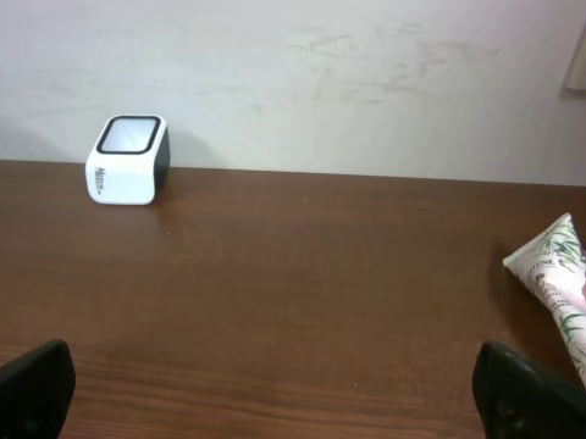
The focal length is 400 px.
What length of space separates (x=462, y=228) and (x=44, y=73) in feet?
2.066

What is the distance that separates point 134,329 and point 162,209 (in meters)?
0.215

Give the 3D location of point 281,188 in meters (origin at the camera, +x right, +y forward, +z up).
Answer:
(-0.018, 0.570, 0.045)

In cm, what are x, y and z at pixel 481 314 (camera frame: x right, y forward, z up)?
(16.6, 36.1, -8.4)

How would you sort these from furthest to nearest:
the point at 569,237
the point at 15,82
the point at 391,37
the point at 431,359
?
the point at 15,82
the point at 391,37
the point at 569,237
the point at 431,359

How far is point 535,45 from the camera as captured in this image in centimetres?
52.6

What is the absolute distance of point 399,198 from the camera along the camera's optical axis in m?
0.558

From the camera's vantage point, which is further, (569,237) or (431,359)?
(569,237)

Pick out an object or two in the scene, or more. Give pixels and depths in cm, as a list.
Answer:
- scanner (125, 159): 49.4 cm

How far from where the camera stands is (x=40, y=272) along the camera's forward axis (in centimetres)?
38.3

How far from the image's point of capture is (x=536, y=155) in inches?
23.52

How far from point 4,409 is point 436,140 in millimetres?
608

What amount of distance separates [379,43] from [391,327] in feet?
1.256

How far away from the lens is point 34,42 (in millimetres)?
551

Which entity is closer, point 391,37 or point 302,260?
point 302,260

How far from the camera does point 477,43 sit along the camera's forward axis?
530 millimetres

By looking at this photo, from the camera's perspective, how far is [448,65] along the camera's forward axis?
0.545 meters

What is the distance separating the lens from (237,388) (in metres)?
0.282
